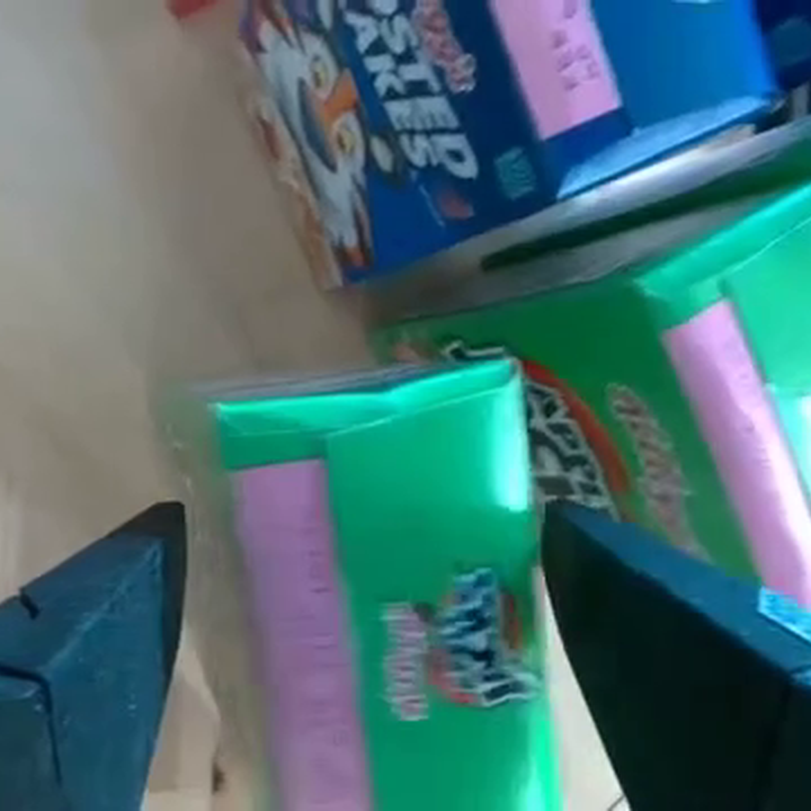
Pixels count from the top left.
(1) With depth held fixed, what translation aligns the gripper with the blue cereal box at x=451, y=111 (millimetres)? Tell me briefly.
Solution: 14 millimetres to the right and 59 millimetres up, then it's aligned.
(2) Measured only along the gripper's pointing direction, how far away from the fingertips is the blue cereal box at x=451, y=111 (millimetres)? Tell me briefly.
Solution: Looks like 38 millimetres.
